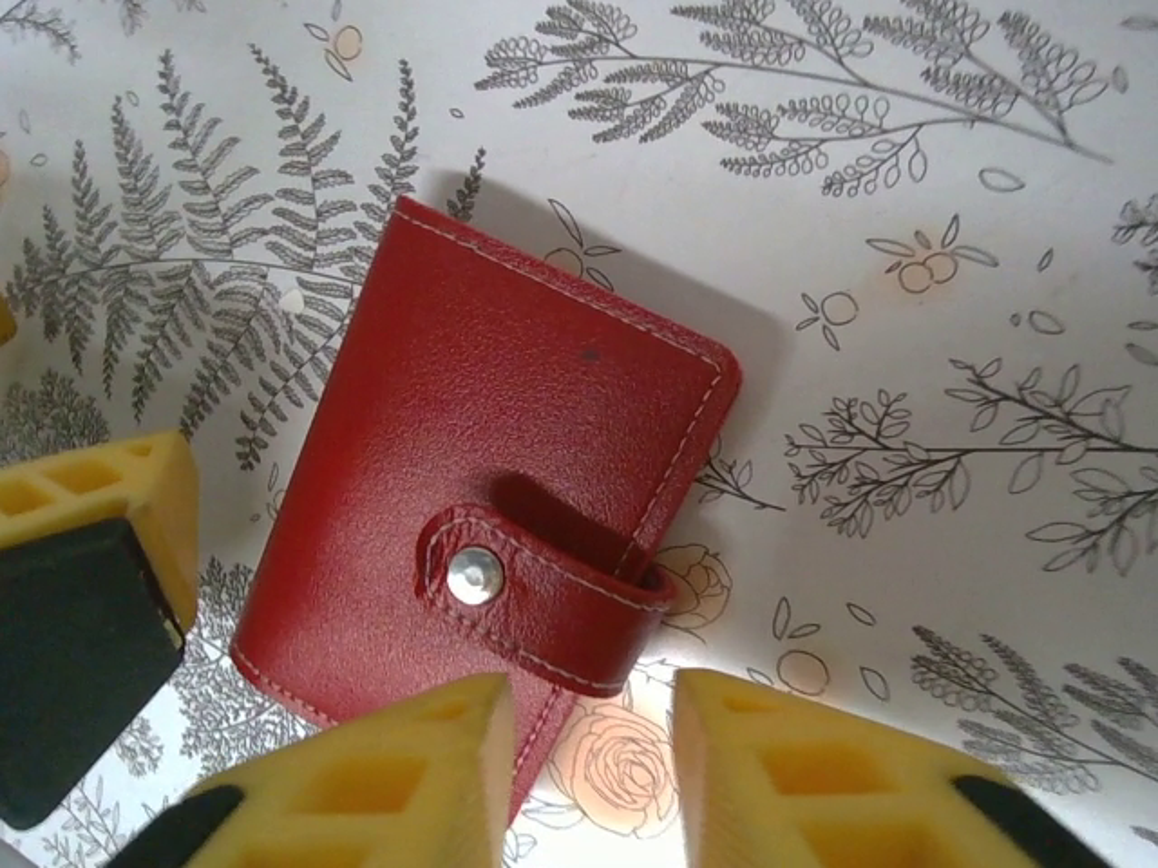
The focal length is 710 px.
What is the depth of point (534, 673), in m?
0.120
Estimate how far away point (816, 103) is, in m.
0.120
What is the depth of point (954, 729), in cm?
11.6
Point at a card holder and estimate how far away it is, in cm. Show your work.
Pixel: (509, 452)
Opposite edges: (306, 440), (666, 609)
Size in pixels = √((666 − 306)² + (609 − 440)²) = 398 px
Real size ≈ 7.5 cm
Distance = focal length × real size / size in pixels = 710 × 7.5 / 398 = 13.4 cm
